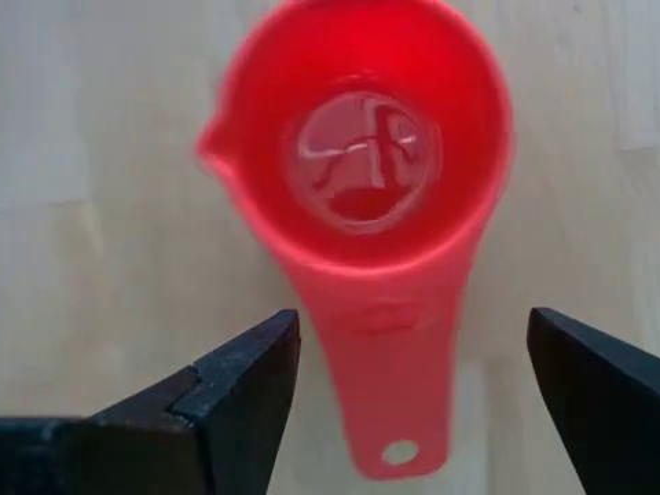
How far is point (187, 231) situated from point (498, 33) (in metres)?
0.129

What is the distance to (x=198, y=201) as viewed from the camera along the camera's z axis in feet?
0.516

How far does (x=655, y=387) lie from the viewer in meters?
0.062

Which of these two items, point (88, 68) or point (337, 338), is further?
point (88, 68)

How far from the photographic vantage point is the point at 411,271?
107mm

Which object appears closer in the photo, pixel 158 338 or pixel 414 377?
pixel 414 377

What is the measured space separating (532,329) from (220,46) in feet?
0.439

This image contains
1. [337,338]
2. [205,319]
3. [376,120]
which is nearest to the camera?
[337,338]

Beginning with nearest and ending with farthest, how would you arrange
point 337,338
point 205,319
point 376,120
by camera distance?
point 337,338 → point 376,120 → point 205,319

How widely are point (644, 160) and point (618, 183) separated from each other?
13 millimetres

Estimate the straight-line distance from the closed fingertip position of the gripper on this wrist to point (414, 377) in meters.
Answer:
0.017

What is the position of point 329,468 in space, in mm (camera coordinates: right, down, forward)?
(0, 79, 159)

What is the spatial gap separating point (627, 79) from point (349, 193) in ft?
0.361

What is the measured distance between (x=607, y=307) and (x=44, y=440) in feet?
0.560

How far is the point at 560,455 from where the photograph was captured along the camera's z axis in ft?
0.513

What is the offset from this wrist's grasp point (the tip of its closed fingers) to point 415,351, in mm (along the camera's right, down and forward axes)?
(2, 8, 5)

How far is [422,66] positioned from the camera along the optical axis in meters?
0.125

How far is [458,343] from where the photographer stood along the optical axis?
6.15 inches

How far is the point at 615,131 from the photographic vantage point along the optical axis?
0.152 m

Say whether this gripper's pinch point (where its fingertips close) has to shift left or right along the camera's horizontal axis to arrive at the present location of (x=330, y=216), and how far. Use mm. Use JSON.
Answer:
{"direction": "left", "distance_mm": 20}

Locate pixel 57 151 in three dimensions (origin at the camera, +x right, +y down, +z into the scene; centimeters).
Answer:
(-9.2, -3.2, 15.8)

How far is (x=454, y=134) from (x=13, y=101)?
146 millimetres

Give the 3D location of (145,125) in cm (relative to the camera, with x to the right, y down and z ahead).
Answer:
(-6.2, -4.1, 15.7)

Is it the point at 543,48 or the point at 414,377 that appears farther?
the point at 543,48

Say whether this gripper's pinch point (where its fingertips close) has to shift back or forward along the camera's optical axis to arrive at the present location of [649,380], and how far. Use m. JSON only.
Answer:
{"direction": "back", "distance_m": 0.044}

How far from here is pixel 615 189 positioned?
0.500ft

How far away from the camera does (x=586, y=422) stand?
3.07 inches
